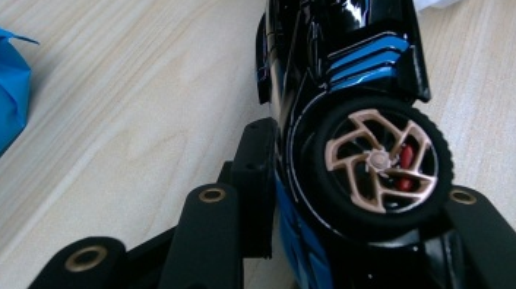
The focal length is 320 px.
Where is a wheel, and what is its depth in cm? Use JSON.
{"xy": [374, 184], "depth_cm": 6.6}
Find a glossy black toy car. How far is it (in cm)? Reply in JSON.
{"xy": [366, 165], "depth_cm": 6.8}
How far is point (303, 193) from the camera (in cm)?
6.8
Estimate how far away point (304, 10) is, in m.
0.080
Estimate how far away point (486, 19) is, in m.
0.143
